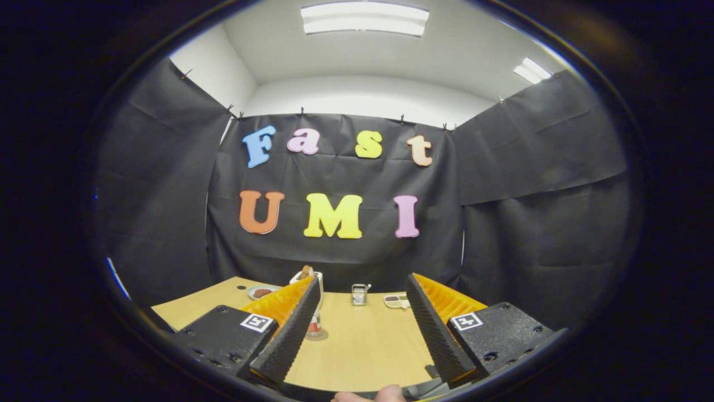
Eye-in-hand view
Distance from the round greyish disc at column 322, row 335 to the small plate at column 259, row 292 in centimeters? Reply in plain English. In the real scene, the small plate at column 259, row 292 and the round greyish disc at column 322, row 335 are separated by 48.2 cm, point to point.
Relative to the camera, is the little dish at column 396, row 302 farther off than the spot at column 317, row 191? No.
If I'm looking through this camera, how far away is the round greyish disc at column 322, row 335 in centimeters? Reply in plain English. The photo places the round greyish disc at column 322, row 335 at a depth of 45.7 cm.
What depth does the camera see the small plate at column 259, row 292 at in centimeters? Reply in plain English. The distance from the camera to the small plate at column 259, row 292 comes out to 73.3 cm.
How far does the camera sit from the spot at column 454, row 188 in centimeters? Reply in plain English. The depth at the spot at column 454, row 188 is 121.9 cm.
Distance of the spot at column 318, row 187 from the lens in centimeters? Reply in plain English. The estimated depth of the spot at column 318, row 187 from the camera is 115.3 cm.
What depth does the camera see the spot at column 425, row 316 at in centimeters? Reply in plain English. The photo places the spot at column 425, row 316 at a depth of 9.1 cm.
